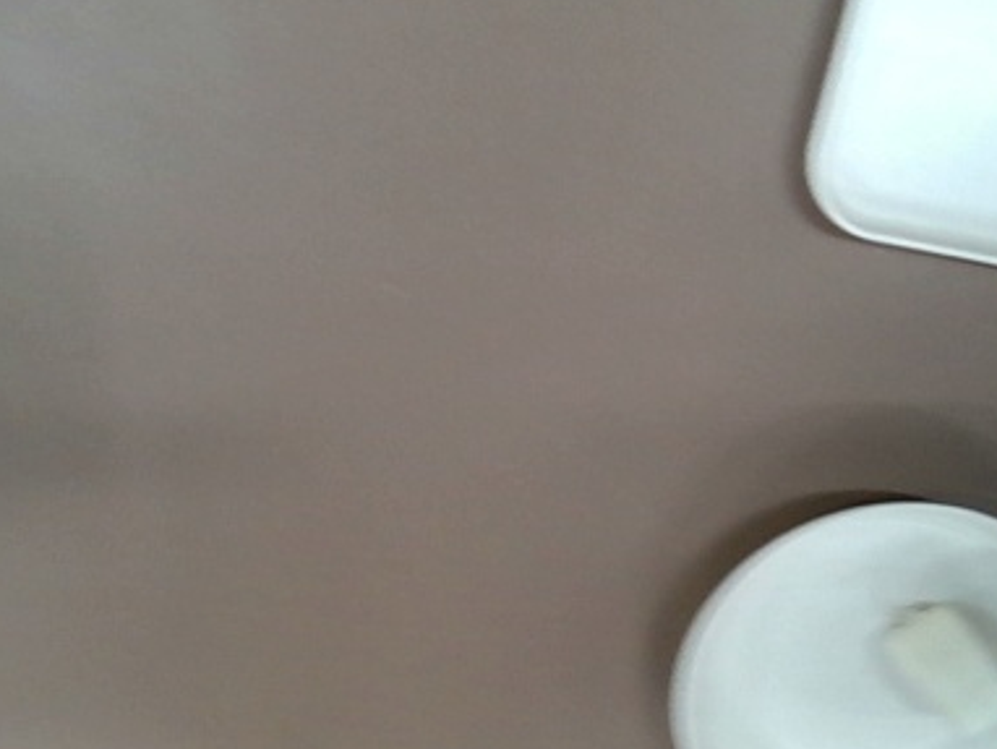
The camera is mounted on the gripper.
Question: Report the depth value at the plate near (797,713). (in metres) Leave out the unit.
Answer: 0.516

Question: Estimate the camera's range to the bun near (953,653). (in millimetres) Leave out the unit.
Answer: 500

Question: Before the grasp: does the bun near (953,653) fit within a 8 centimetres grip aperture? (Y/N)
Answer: Y

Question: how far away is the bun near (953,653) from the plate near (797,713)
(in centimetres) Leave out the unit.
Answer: 8.2

